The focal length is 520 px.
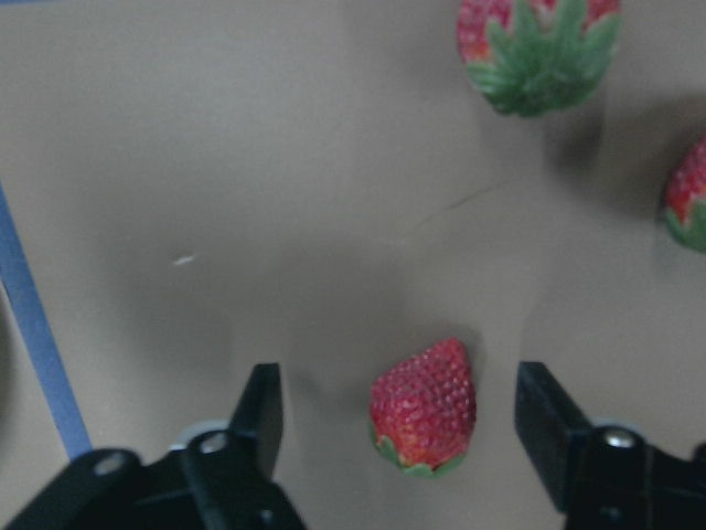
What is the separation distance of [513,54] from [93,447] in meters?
0.173

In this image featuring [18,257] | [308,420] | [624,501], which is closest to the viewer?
[624,501]

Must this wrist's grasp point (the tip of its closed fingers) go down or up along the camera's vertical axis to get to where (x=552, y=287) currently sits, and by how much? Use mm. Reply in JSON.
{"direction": "up", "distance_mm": 32}

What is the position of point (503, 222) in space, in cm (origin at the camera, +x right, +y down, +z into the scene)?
(3.8, -1.1, 13.9)

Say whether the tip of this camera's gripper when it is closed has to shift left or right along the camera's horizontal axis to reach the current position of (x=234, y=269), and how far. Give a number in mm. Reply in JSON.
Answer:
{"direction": "left", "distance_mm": 47}

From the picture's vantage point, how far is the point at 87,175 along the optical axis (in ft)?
0.445

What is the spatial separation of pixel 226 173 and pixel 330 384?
0.234 ft

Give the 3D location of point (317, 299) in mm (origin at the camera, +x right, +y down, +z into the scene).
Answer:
(-13, 11, 149)

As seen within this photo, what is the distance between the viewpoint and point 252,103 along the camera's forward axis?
12.8 centimetres

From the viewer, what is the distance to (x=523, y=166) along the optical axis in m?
0.133

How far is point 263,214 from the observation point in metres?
0.139

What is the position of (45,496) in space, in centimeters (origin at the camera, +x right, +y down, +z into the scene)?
(-5.6, 4.1, 9.0)

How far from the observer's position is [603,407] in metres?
0.164

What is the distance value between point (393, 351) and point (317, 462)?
5.1cm

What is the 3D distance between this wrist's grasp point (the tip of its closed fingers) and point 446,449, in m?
0.029

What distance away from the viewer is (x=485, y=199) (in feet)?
0.449

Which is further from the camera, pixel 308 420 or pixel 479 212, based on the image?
pixel 308 420

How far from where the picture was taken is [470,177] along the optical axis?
0.442 ft

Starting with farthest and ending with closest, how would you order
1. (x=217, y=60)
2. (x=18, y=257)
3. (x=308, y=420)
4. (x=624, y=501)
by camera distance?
(x=308, y=420) > (x=18, y=257) > (x=217, y=60) > (x=624, y=501)

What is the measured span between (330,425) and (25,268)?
10.2cm

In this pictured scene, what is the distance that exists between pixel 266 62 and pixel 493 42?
55 millimetres

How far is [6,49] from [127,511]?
11.0 cm

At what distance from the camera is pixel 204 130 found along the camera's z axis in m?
0.131

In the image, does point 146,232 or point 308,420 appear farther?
point 308,420

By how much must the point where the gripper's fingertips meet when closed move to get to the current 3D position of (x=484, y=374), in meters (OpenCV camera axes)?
(0.027, -0.004, 0.000)

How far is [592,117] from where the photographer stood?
0.128m
